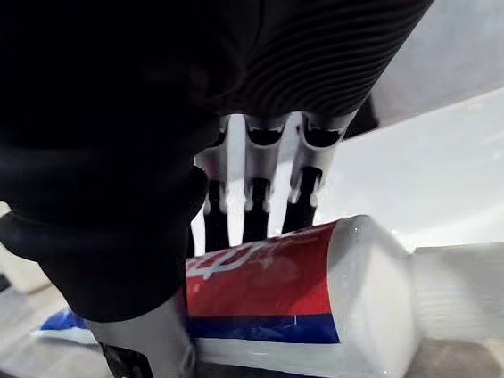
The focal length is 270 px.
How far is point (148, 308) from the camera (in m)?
0.07
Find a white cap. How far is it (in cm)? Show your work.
Location: (474, 289)
Edge pixels: (471, 245), (477, 339)
Size in the image = √((477 − 471)² + (339 − 245)²) = 94 px
Actual size ≈ 2.1 cm
Depth = focal length × actual size / size in the image = 270 × 2.1 / 94 = 6.0 cm
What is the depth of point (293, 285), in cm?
6.9
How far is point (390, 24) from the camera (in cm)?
5.7
